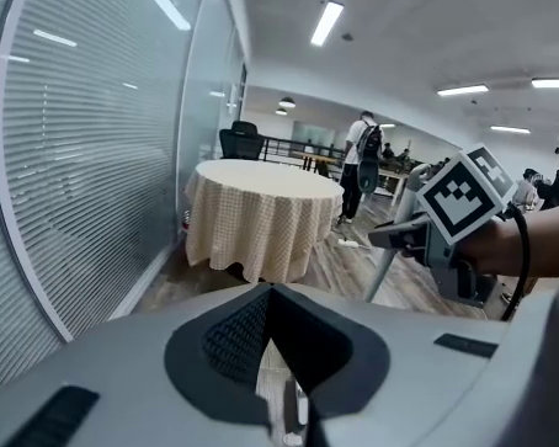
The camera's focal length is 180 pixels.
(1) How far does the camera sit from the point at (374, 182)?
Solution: The point at (374, 182) sits about 215.4 centimetres away.
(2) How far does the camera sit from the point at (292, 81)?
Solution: The point at (292, 81) sits about 341.2 centimetres away.
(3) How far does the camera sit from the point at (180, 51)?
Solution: The point at (180, 51) sits about 74.7 centimetres away.
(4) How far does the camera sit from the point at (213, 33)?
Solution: The point at (213, 33) sits about 106.0 centimetres away.
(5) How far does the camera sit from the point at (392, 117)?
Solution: The point at (392, 117) sits about 386.3 centimetres away.
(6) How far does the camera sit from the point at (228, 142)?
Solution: The point at (228, 142) sits about 186.0 centimetres away.
